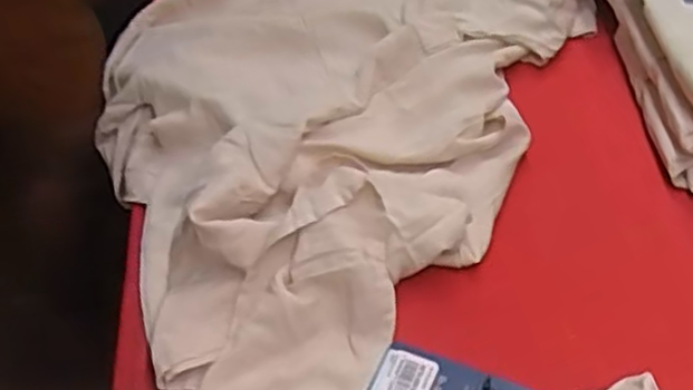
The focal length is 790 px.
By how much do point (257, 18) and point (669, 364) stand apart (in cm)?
42.6

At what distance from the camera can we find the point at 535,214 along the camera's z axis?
0.529 m

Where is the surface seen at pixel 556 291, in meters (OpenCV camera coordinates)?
(0.135, 0.062, 0.500)

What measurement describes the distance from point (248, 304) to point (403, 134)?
17.0 cm

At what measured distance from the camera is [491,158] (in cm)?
54.7

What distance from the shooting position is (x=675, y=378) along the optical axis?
457 mm

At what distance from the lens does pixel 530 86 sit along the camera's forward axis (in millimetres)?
604

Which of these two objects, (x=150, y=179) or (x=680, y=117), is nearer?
(x=680, y=117)

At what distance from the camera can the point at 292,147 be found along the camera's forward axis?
1.803 feet

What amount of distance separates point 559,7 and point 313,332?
0.332 m

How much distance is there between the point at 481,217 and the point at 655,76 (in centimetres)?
16.2

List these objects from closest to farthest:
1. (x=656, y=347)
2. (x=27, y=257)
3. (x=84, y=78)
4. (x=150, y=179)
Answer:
(x=656, y=347)
(x=150, y=179)
(x=84, y=78)
(x=27, y=257)

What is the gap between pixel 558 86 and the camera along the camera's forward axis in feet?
1.962

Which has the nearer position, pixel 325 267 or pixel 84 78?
pixel 325 267

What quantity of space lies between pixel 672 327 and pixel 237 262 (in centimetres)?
27.4

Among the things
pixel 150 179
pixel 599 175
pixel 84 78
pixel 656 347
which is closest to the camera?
pixel 656 347

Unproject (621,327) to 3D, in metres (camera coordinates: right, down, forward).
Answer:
(0.171, 0.083, 0.481)

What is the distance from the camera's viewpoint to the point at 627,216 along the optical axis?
51.8 centimetres

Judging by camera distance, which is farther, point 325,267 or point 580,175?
point 580,175

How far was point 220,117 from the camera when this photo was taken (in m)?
0.581

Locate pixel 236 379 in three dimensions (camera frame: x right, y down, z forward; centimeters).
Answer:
(-6.4, 10.9, 47.8)

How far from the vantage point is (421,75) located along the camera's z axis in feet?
2.004

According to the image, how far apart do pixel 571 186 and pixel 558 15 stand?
16.5 centimetres
